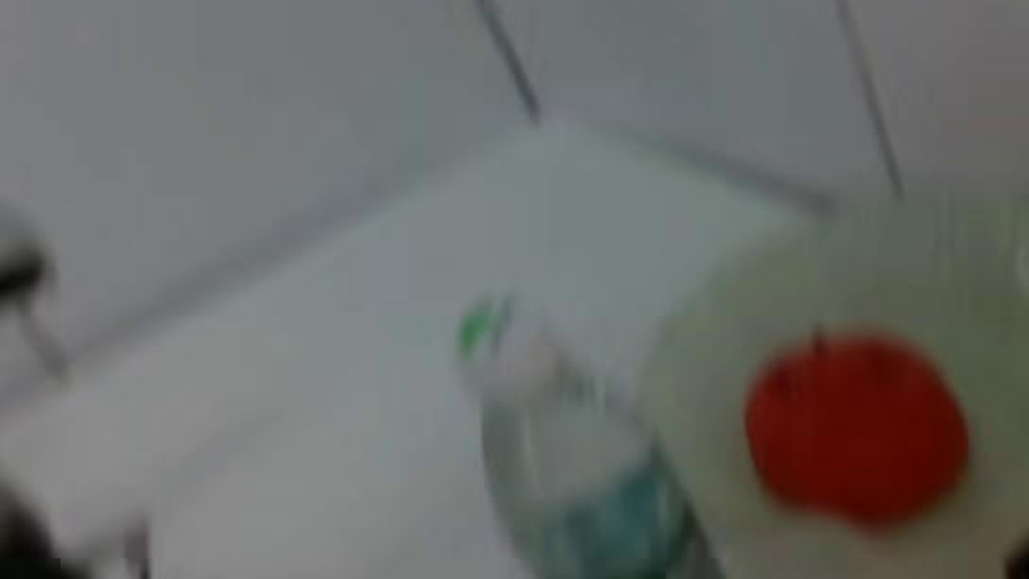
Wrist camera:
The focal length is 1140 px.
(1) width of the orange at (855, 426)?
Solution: Approx. 8.5 centimeters.
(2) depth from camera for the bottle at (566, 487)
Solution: Approx. 36.2 centimeters.
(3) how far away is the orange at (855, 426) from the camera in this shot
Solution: Approx. 43.2 centimeters.
